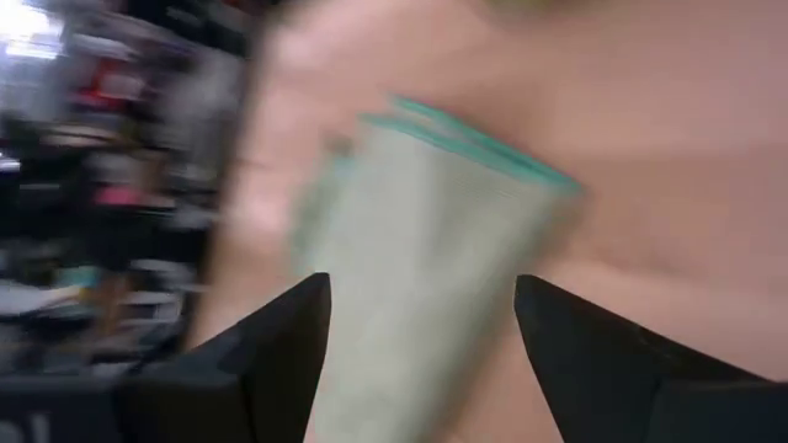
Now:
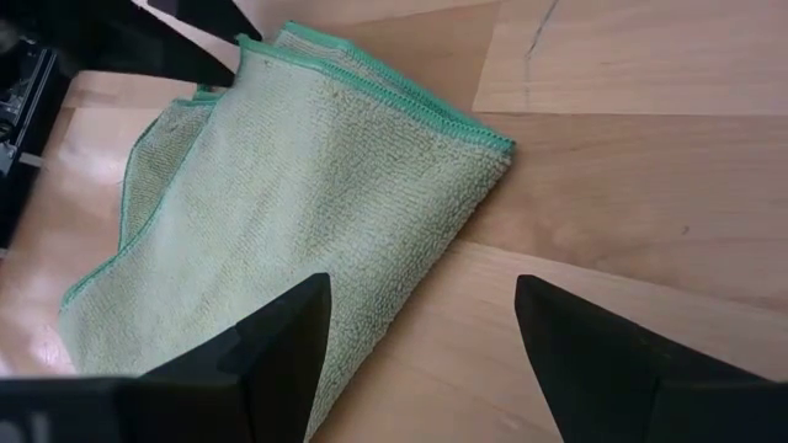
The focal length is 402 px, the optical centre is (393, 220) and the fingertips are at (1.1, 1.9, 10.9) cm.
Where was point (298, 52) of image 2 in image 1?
[409, 124]
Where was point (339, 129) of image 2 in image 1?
[441, 180]
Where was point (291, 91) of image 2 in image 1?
[404, 154]
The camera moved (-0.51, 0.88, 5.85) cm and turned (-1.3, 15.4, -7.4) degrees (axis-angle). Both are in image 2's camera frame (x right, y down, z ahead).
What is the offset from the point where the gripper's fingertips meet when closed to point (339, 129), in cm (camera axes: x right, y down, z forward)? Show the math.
In image 1: (441, 180)
Lens distortion: small
With the camera's turn undone = (441, 180) rotated by (1.3, -15.4, 7.4) degrees = (338, 170)
Parallax in y = 170 - 129 = 41 px
Pixels from centre = 170 - 220 = -50 px
Depth = (focal length * move down - pixels from centre * move ahead) / parallax = (402 * 0.88 - (-50) * 5.85) / 41 = (353.76 - (-292.5)) / 41 = 646.26 / 41 = 15.8 cm
Right of the camera = (x - centre x) * depth / focal length = (339 - 393) * 15.8 / 402 = -2.1 cm
Down from the camera = (y - centre y) * depth / focal length = (129 - 220) * 15.8 / 402 = -3.6 cm
From the fingertips = (right, down, depth) - fingertips = (-2.1, -3.6, 15.8) - (1.1, 1.9, 10.9) = (-3.2, -5.5, 4.9) cm
Would closing now pinch that exact spot? no
